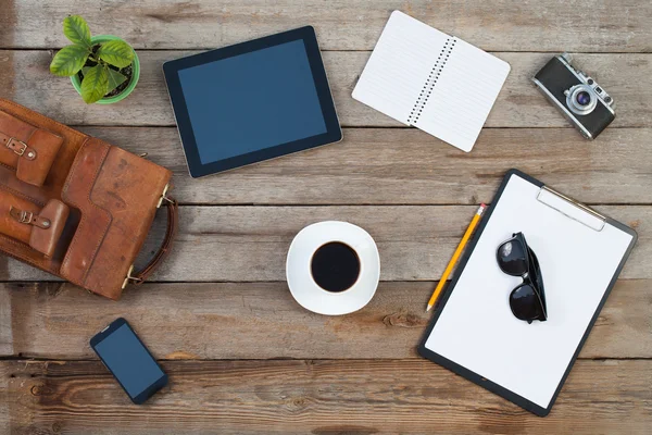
**Question:** Could you tell me how long the clipboard seen at <488, 289> is in the real world?
A. 0.32 meters
B. 0.54 meters
**Answer:** A.

**Question:** Measure the width of the spiral notebook seen at <431, 81> from the image.
A. 0.39 meters
B. 0.20 meters
**Answer:** B.

**Question:** Would you say the clipboard seen at <488, 289> is wider than 0.09 meters?
A. No
B. Yes
**Answer:** B.

